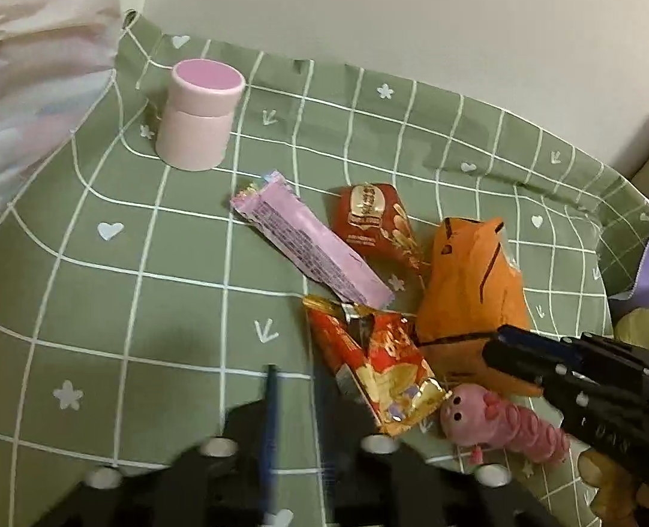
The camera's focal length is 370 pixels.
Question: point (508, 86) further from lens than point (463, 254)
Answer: Yes

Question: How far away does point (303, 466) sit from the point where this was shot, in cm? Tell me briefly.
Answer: Looks like 15.5 cm.

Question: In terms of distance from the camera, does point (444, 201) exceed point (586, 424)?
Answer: Yes

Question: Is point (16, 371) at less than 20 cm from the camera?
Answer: Yes

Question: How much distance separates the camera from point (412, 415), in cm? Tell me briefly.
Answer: Looks like 17.2 cm.

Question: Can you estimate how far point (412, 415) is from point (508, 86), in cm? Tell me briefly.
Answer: Straight line: 32.1 cm.

